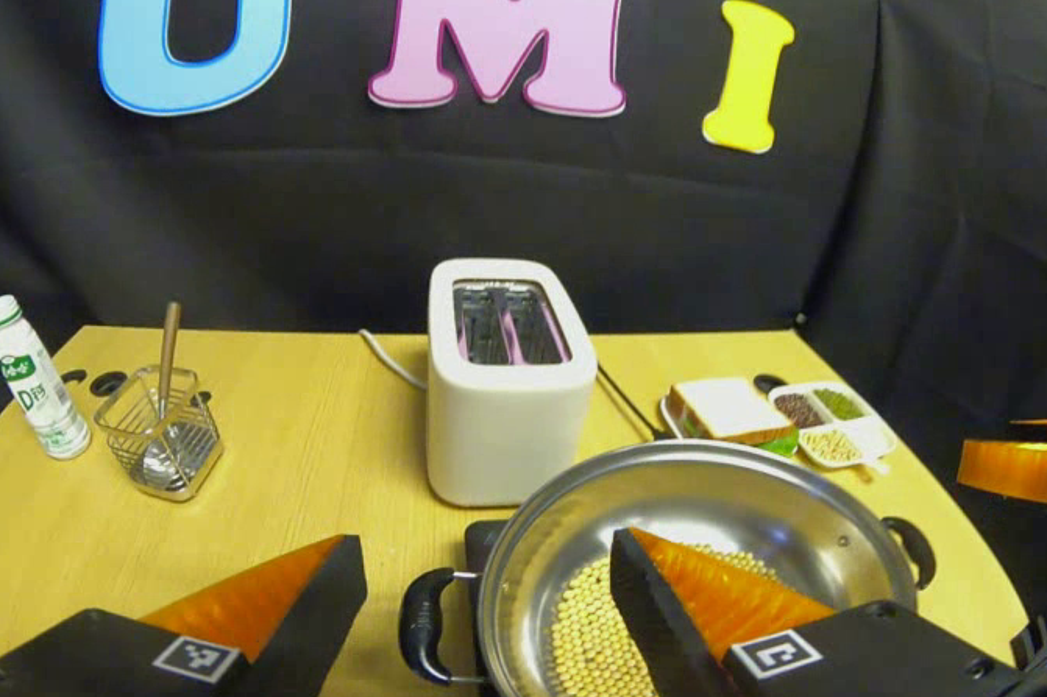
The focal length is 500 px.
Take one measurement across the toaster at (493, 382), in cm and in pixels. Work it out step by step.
Real size ≈ 11.7 cm
Edges: (428, 382), (593, 382)
Size in pixels = 593 - 428 = 165 px
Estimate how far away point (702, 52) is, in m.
0.594
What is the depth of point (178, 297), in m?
0.689
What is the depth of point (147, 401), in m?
0.400
